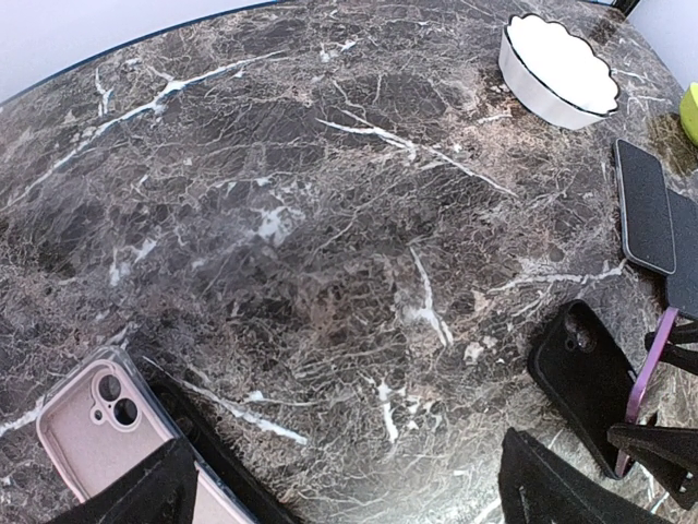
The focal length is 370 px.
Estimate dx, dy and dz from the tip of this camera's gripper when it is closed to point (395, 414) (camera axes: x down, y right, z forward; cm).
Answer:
(4.0, 3.2, 12.8)

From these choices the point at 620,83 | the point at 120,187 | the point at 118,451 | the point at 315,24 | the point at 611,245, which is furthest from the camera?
the point at 620,83

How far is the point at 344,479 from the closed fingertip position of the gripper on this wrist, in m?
0.14

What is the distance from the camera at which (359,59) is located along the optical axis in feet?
1.00

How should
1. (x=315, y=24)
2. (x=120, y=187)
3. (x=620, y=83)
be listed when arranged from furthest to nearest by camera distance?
(x=620, y=83) > (x=315, y=24) > (x=120, y=187)

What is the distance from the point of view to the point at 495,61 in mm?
327

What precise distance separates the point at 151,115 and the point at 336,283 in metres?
0.21

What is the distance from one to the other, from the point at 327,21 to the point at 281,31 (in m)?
0.05

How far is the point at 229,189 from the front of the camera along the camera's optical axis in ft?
0.83

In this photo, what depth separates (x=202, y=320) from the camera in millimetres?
225

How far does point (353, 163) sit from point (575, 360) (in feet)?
0.74

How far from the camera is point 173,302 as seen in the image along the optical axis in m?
0.23

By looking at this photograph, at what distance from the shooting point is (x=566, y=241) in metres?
0.27

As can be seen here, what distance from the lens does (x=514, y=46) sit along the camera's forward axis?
0.985ft

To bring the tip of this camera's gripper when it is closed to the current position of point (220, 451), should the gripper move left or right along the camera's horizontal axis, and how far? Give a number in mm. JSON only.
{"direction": "left", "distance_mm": 73}

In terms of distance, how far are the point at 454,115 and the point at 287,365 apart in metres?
0.24

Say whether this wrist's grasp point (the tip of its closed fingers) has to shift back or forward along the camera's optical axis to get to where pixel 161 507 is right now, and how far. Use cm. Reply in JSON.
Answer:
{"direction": "back", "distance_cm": 2.0}

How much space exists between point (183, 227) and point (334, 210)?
0.344 feet

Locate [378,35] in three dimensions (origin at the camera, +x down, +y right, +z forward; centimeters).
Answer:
(-22.2, 3.8, 31.7)

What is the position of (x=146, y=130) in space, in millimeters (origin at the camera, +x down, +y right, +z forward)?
(-107, -156, 261)

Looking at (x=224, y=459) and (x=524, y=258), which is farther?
(x=524, y=258)

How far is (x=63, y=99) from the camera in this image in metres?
0.26

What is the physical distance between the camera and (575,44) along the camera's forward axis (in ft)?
1.01

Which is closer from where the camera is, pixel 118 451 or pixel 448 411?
pixel 118 451

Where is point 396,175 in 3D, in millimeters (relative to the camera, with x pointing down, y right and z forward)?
(-65, 41, 270)

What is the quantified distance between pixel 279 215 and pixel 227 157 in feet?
0.20

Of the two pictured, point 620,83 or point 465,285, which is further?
point 620,83
